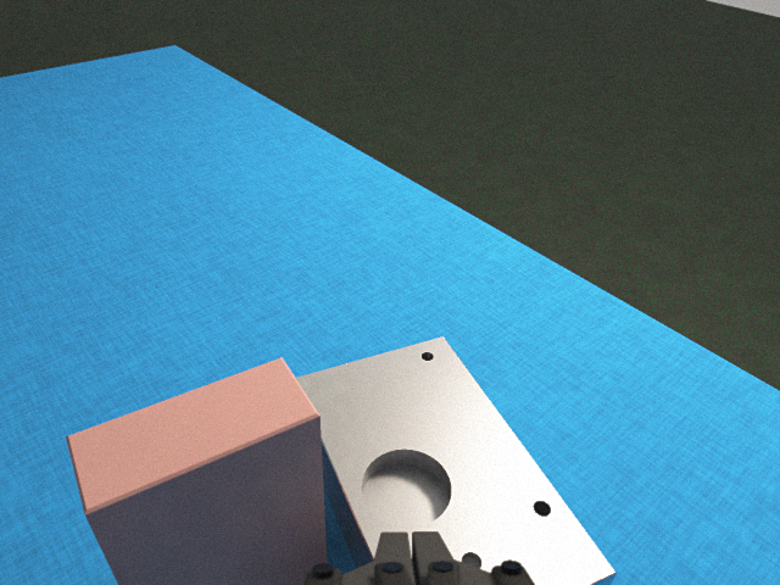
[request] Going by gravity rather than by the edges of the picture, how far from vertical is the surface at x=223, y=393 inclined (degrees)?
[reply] about 90 degrees
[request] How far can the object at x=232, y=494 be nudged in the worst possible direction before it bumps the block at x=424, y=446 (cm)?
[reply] about 1.1 centimetres
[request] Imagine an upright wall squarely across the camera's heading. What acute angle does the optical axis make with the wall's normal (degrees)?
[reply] about 39 degrees
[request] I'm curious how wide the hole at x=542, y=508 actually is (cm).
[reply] about 0.7 centimetres
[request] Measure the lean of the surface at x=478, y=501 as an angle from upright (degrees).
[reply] about 90 degrees
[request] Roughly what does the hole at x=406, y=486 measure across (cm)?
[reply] about 3.4 centimetres
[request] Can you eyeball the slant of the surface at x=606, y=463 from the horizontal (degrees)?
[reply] about 0 degrees
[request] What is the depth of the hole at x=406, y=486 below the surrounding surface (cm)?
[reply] about 1.0 centimetres
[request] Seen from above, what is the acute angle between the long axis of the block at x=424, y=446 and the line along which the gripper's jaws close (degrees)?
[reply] about 68 degrees
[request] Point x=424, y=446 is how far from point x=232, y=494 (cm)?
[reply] about 9.3 centimetres
